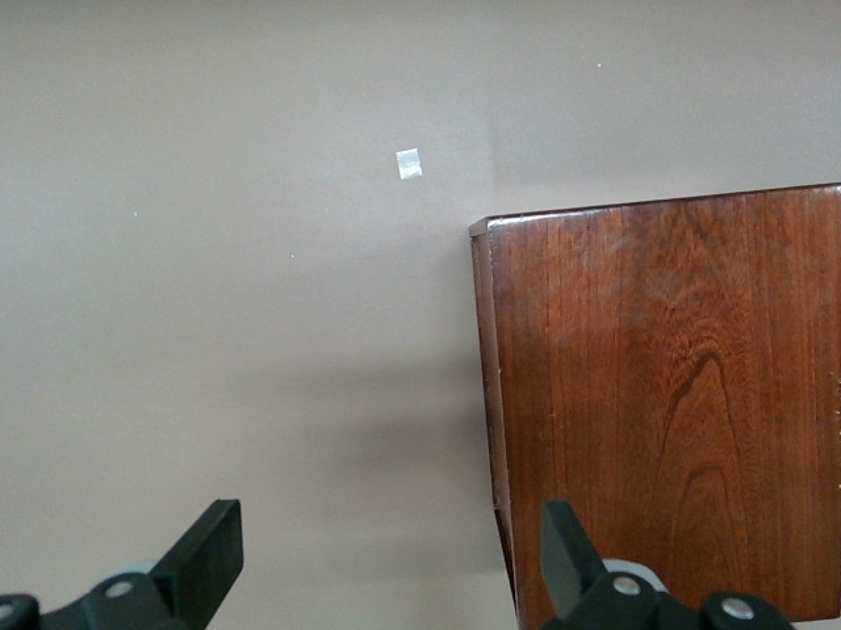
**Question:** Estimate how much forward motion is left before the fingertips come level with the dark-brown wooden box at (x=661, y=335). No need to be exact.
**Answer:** Close to 21 cm.

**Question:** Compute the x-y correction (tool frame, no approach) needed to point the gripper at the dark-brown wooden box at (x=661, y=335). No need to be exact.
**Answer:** 18 cm right and 3 cm up, then it's aligned.

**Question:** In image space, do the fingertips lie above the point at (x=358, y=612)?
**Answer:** Yes.

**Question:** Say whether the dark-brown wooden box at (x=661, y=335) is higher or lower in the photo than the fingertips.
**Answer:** In the photo, the dark-brown wooden box at (x=661, y=335) appears higher than the fingertips.

